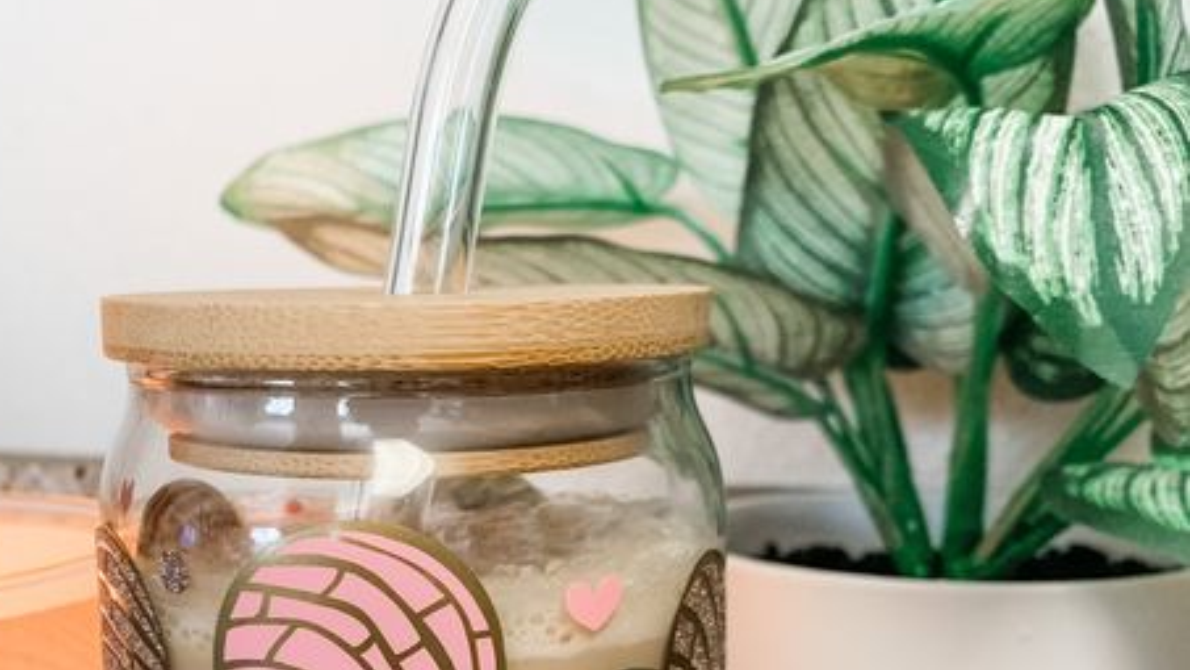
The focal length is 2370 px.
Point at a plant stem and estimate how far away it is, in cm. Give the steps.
Position in the image: (886, 416)
Edge pixels: (886, 219), (907, 574)
Apparent size = sqrt((907 - 886)**2 + (574 - 219)**2) = 356 px
Actual size ~ 5.8 cm
Depth = focal length * actual size / apparent size = 2370 * 5.8 / 356 = 38.6 cm
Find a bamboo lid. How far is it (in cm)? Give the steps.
Position in the image: (403, 329)
Edge pixels: (103, 329), (702, 324)
Apparent size = sqrt((702 - 103)**2 + (329 - 324)**2) = 599 px
Actual size ~ 6.7 cm
Depth = focal length * actual size / apparent size = 2370 * 6.7 / 599 = 26.5 cm
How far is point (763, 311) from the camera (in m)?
0.38
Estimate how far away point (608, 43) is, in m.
0.43
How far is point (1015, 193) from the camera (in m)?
0.29
